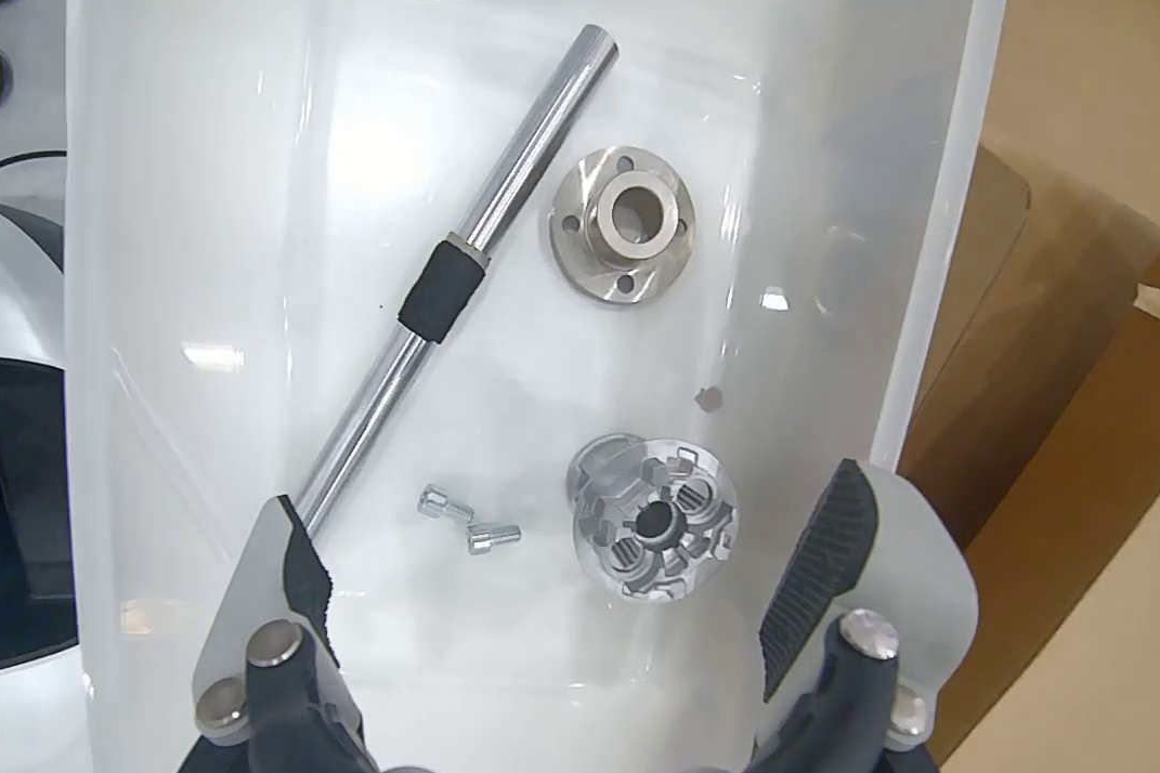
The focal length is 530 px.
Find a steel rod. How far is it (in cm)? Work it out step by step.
Pixel: (510, 162)
Edge pixels: (427, 263), (473, 291)
Size in pixels = sqrt((473 - 427)^2 + (291 - 263)^2) = 54 px
Real size: about 1.9 cm
Distance from the camera = focal length * real size / size in pixels = 530 * 1.9 / 54 = 18.6 cm
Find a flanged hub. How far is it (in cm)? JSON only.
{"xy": [622, 224], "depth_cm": 19.5}
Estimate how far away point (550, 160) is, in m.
0.197
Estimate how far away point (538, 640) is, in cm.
23.9
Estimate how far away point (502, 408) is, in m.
0.219
